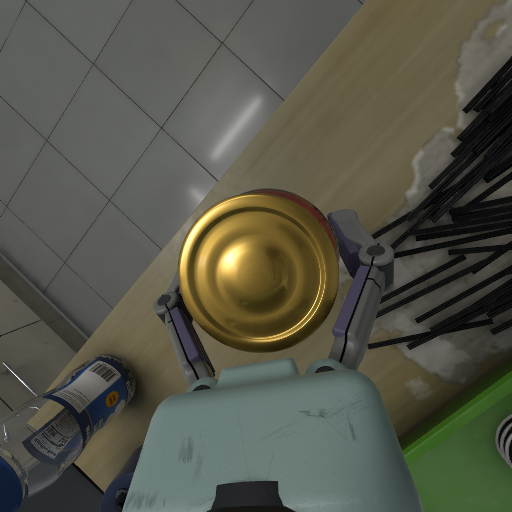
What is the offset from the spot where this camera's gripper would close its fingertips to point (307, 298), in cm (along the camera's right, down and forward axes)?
(1.3, 1.7, -4.5)

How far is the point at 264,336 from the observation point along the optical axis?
3.51 inches

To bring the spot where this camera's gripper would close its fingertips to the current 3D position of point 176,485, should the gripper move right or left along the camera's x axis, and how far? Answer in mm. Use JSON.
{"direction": "left", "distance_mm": 20}

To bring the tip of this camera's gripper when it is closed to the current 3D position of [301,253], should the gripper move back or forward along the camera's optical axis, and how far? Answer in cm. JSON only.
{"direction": "back", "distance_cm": 4.6}

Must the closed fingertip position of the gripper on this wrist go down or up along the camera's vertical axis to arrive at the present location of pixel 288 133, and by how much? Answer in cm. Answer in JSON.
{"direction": "up", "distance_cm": 12.9}

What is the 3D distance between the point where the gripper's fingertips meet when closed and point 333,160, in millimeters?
182

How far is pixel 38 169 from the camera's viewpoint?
1158mm

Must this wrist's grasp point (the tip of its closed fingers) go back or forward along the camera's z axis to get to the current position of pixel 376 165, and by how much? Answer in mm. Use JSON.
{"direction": "forward", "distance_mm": 126}

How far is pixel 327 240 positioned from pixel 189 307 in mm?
55

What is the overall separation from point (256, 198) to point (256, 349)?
0.053 metres

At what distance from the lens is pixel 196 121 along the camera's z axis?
1015mm

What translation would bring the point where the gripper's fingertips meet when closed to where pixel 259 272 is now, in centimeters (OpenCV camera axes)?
(-0.4, 0.8, -4.4)

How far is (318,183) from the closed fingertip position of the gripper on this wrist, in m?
0.169

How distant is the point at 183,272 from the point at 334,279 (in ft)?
0.174

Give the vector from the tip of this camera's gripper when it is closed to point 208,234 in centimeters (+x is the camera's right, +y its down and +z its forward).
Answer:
(-2.2, -0.5, -4.2)

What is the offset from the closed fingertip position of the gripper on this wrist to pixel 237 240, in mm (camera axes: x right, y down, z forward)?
(-12, -3, -43)

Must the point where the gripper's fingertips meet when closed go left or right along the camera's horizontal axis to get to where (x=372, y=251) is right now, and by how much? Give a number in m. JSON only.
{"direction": "right", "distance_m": 0.038}

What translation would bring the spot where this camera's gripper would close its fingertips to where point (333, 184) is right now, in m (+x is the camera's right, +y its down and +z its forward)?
(0.078, -0.074, 0.135)

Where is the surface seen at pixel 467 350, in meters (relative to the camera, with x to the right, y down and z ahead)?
(0.230, 0.103, 0.267)

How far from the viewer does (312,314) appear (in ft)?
0.276
